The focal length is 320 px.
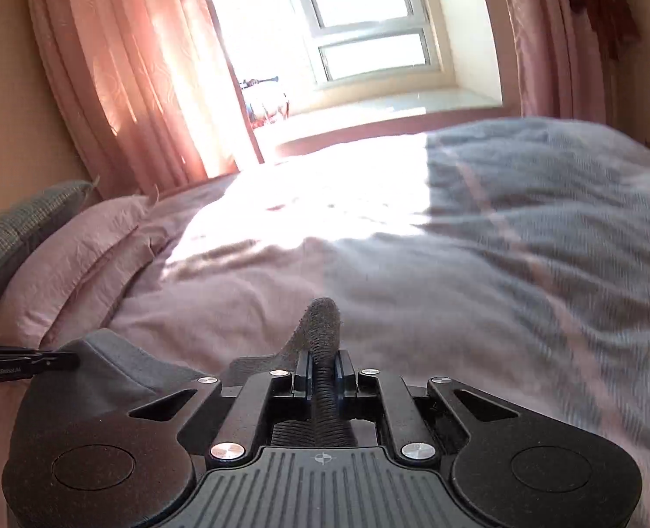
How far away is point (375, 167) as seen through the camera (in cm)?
67.7

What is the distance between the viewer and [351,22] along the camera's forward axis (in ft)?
5.07

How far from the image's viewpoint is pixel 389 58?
5.555ft

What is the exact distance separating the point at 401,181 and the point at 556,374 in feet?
1.48

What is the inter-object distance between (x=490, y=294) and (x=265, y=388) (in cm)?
31.8

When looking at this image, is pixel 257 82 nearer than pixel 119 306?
No

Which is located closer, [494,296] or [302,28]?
[494,296]

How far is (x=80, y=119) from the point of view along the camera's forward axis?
1229 mm

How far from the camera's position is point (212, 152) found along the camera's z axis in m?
1.38

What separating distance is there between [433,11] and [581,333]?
6.444 feet

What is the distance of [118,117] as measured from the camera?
119.4cm

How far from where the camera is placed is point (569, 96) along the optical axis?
3.068ft

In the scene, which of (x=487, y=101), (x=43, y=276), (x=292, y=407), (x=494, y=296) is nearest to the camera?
(x=292, y=407)

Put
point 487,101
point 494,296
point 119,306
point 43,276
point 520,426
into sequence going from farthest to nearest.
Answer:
point 487,101
point 119,306
point 43,276
point 494,296
point 520,426

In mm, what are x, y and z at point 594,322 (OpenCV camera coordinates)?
(285, 56, 252)

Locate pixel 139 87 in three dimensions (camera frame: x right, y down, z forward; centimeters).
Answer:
(-79.5, -78.1, 110.3)

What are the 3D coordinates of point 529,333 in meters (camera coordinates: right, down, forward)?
(0.205, 0.067, 0.275)

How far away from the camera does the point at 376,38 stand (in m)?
1.62

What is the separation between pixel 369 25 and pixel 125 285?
1.89 metres

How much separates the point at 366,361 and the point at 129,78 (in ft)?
4.88

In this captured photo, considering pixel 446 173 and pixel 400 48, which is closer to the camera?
pixel 446 173

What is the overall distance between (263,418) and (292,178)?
0.73 meters

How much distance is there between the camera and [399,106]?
1486mm
